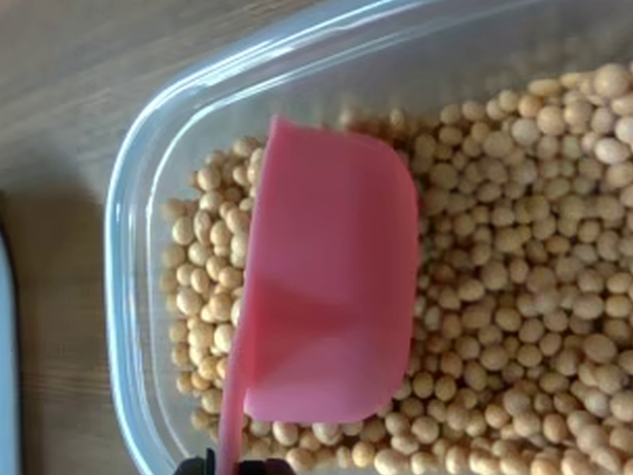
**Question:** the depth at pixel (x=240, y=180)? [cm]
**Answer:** It's about 17.2 cm away.

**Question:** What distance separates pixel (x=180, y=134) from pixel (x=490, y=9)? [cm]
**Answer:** Roughly 8.2 cm in a straight line.

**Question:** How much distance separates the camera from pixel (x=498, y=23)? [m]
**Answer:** Estimated at 0.137 m.

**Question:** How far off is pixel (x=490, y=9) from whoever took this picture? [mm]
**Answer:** The depth is 132 mm.

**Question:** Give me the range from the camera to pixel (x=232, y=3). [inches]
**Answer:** Roughly 10.1 in from the viewpoint.

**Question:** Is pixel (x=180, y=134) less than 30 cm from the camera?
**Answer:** yes

